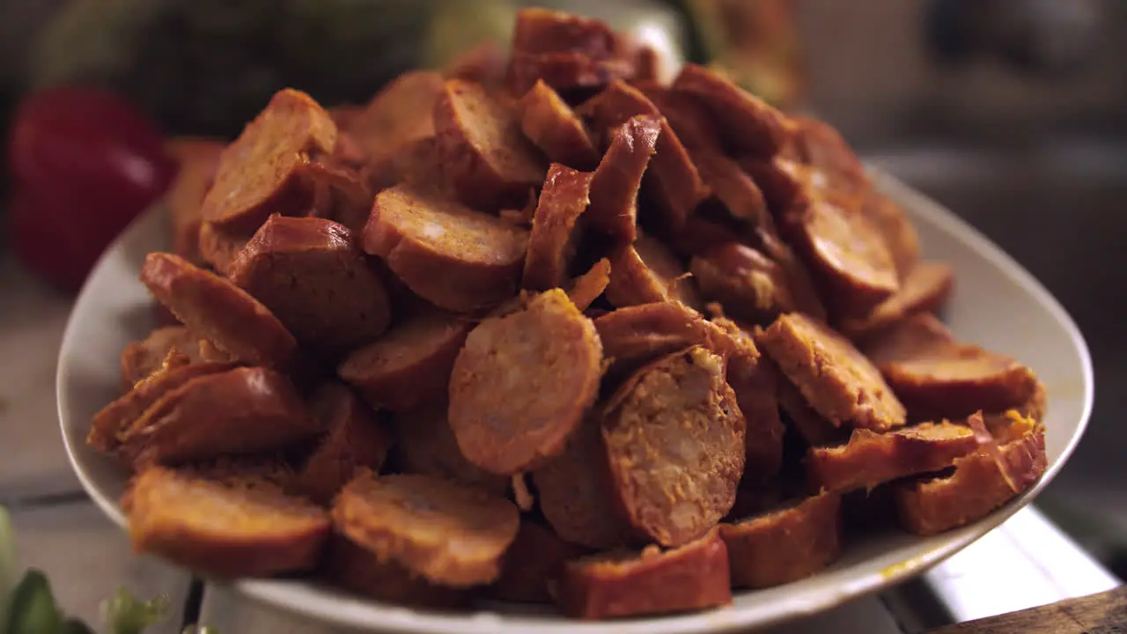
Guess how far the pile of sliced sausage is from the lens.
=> 10.1 inches
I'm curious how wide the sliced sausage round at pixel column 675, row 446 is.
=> 1.0 inches
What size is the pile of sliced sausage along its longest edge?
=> 7.0 inches
